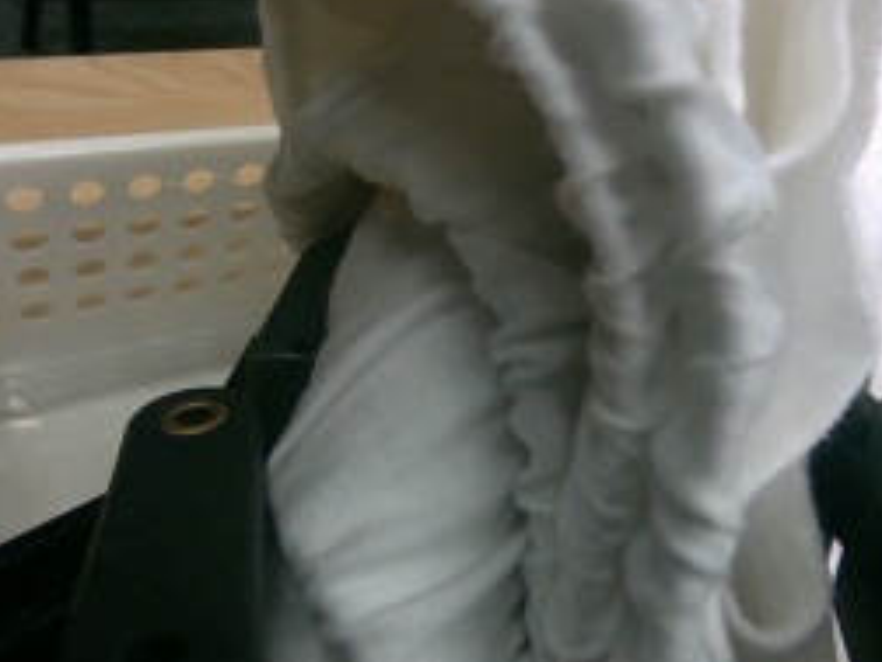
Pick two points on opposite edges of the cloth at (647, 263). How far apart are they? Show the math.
Actual span ~ 5.0 cm
Endpoints: (344, 266), (855, 261)
Span in the image = sqrt((855 - 344)**2 + (266 - 261)**2) = 511 px
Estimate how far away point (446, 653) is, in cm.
6.9
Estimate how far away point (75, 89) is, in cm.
32.2
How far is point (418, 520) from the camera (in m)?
0.07
